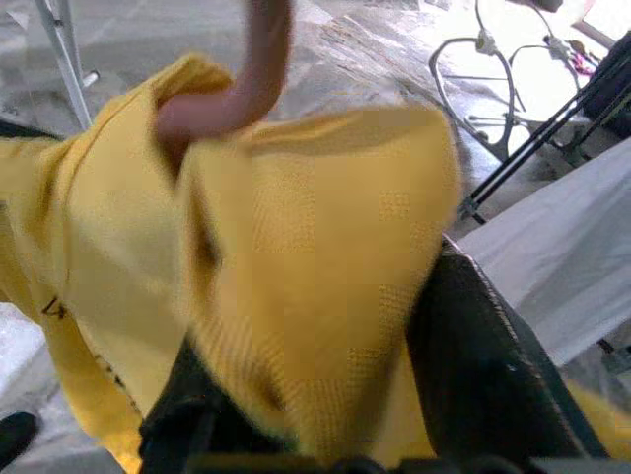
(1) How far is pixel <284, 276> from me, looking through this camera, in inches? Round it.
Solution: Around 2 in.
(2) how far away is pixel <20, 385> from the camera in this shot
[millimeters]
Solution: Maybe 750 mm.
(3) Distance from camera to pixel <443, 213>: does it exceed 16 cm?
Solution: No.
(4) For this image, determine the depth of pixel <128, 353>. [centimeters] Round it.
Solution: I'd estimate 13 cm.
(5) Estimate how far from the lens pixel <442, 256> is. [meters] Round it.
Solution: It's about 0.07 m away.
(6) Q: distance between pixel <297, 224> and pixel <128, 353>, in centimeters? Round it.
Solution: Roughly 9 cm.
